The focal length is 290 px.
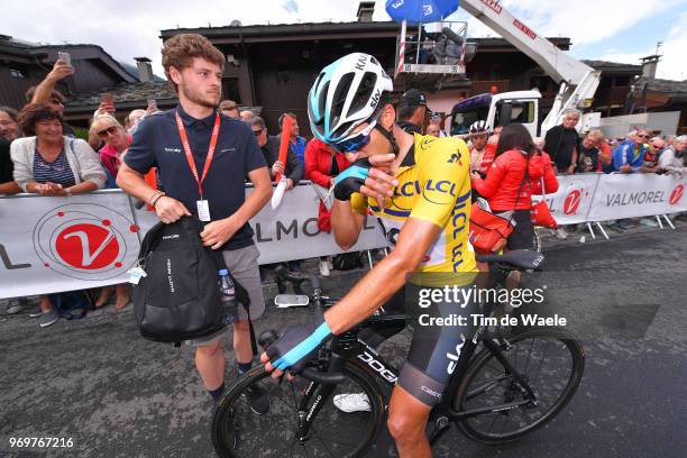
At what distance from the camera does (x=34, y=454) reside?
86.5 inches

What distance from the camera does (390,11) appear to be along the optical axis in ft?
37.1

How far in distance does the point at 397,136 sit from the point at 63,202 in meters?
4.24

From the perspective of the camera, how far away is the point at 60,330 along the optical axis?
3633 mm

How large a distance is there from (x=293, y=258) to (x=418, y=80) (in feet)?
40.0

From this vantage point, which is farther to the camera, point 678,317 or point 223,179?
point 678,317

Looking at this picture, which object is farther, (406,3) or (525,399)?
(406,3)

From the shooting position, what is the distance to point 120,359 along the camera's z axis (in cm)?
310

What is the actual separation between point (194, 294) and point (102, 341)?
106 inches

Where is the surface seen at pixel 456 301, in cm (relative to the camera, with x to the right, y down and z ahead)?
(63, 41, 166)

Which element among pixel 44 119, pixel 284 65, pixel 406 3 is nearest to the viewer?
pixel 44 119

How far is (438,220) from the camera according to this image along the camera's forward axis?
1271 mm

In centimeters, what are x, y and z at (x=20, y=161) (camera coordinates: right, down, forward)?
(-371, -78, 338)

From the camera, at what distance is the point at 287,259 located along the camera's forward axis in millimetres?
4730

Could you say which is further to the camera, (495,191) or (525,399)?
(495,191)

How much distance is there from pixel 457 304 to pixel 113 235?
14.1 ft

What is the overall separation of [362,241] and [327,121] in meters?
3.63

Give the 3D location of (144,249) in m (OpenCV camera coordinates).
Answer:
(-1.17, 0.12, 1.72)

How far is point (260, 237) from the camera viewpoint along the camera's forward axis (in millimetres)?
4500

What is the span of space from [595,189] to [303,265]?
6.37m

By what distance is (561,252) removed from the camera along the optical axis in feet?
18.4

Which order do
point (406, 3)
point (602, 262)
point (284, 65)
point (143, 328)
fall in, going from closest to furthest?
point (143, 328)
point (602, 262)
point (406, 3)
point (284, 65)

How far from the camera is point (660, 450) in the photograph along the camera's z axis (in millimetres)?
2109
